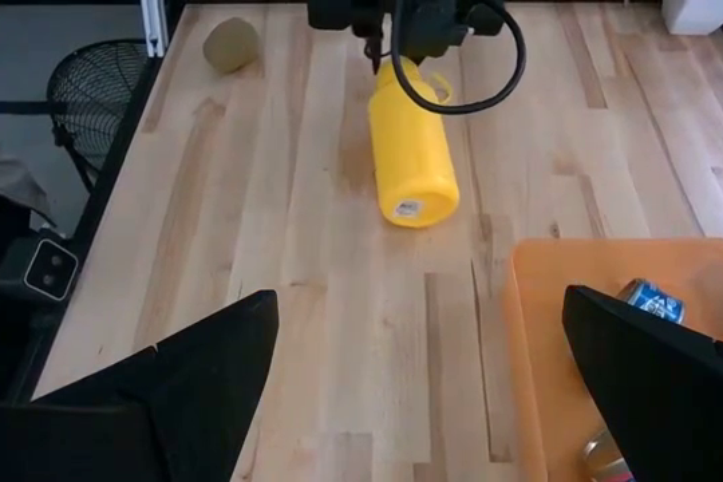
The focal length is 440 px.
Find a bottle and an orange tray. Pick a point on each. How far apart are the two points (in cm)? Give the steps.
Bottle: at (414, 172), depth ~ 36.8 cm
Orange tray: at (700, 268), depth ~ 36.6 cm
Gap across the image ~ 25.7 cm
Depth gap = 36.8 - 36.6 = 0.2 cm
Straight-line distance = sqrt(gap across the image**2 + depth gap**2) = sqrt(25.7**2 + 0.2**2) = 25.7 cm
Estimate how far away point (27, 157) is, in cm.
151.3
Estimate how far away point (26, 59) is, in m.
1.778
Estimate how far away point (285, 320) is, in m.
0.375
